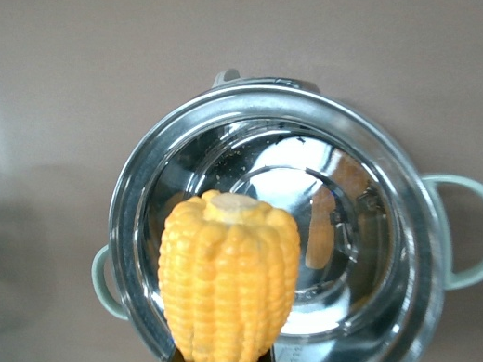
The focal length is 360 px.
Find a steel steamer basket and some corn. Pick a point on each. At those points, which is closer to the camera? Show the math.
Steel steamer basket: at (248, 157), depth ≈ 30.5 cm
Corn: at (229, 246), depth ≈ 11.3 cm
Compare the depths: 11.3 < 30.5
Answer: corn
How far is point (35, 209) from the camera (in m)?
0.489
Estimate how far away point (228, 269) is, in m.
0.112
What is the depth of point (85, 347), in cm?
50.7
